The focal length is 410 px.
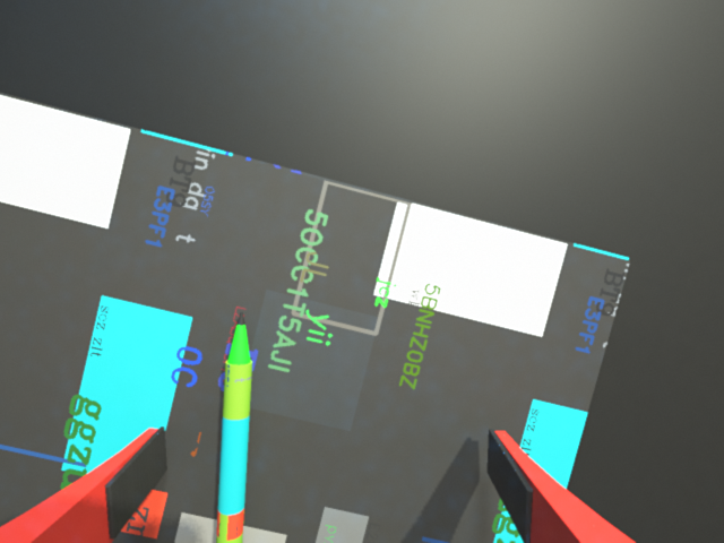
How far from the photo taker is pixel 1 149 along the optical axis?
126 millimetres

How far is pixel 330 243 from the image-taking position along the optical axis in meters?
0.136

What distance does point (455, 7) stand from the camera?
0.479 ft

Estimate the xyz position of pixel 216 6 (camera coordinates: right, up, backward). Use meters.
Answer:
(-0.050, 0.090, -0.139)

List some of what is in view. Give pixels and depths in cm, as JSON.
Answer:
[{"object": "pen", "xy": [234, 439], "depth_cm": 12.8}, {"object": "book", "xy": [141, 319], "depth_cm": 13.2}]

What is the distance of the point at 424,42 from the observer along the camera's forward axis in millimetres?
146

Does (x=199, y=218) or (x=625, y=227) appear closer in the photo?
(x=199, y=218)

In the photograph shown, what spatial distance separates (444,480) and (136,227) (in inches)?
5.21

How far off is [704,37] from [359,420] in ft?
0.600

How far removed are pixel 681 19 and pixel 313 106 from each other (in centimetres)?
13.5

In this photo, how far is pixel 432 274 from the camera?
0.139 meters

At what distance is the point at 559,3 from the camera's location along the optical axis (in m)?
0.149

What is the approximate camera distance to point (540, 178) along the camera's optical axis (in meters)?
0.152

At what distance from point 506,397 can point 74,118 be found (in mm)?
168

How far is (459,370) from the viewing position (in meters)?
0.141

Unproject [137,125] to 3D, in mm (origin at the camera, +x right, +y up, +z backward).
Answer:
(-77, 50, -139)

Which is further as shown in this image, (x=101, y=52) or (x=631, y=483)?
(x=631, y=483)
